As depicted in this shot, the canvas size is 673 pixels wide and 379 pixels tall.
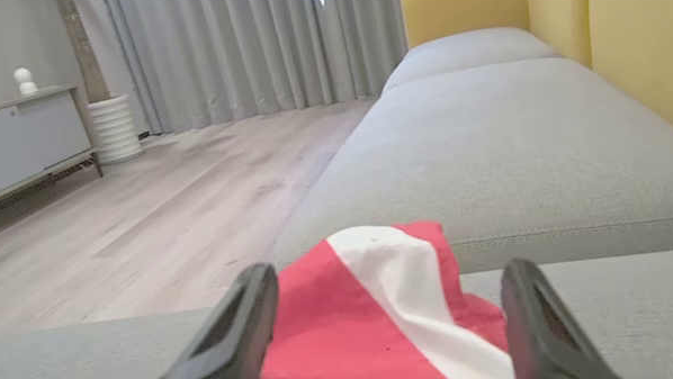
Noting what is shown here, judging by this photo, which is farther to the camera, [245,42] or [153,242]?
[245,42]

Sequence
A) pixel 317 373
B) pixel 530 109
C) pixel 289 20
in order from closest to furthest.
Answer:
pixel 317 373, pixel 530 109, pixel 289 20

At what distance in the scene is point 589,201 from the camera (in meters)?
0.56

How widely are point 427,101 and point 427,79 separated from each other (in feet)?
1.14

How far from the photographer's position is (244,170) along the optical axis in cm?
250.6

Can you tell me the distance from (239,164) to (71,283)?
3.642 ft

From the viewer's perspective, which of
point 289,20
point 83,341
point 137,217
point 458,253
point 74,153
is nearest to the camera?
point 83,341

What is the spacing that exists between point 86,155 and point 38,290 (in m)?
1.43

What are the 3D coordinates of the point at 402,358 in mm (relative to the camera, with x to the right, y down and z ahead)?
(26, 67, 214)

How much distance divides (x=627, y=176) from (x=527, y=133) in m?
0.20

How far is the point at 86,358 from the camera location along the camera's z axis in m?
0.42

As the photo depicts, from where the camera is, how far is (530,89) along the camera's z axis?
1061 mm

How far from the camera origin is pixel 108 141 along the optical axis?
129.06 inches

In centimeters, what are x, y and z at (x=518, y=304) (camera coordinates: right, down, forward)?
(3.1, 2.0, 9.2)

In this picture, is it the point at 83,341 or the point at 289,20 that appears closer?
the point at 83,341

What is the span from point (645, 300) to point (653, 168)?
1.055 ft

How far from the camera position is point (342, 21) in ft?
11.80

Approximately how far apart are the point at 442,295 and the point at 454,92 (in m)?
0.98

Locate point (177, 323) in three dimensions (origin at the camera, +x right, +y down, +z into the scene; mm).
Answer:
(-130, 111, 460)

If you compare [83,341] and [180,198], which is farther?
[180,198]

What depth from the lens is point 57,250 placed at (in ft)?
6.58

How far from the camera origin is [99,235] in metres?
2.08

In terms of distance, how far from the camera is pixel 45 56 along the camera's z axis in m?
3.32
